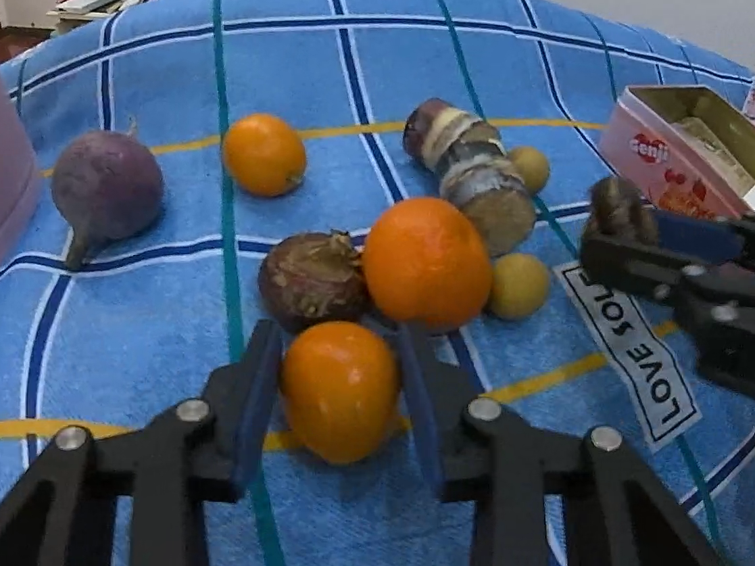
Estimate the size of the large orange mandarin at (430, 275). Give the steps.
Real size ≈ 4.6 cm
Opposite edges: (394, 204), (456, 327)
Apparent size = √((456 - 394)² + (327 - 204)²) = 138 px
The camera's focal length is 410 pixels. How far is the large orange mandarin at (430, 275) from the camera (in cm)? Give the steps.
Depth = focal length × real size / apparent size = 410 × 4.6 / 138 = 13.7 cm
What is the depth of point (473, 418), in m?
0.072
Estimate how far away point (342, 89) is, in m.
0.237
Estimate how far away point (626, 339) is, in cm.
14.2
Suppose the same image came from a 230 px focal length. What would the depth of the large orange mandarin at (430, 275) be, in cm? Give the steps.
Depth = focal length × real size / apparent size = 230 × 4.6 / 138 = 7.7 cm
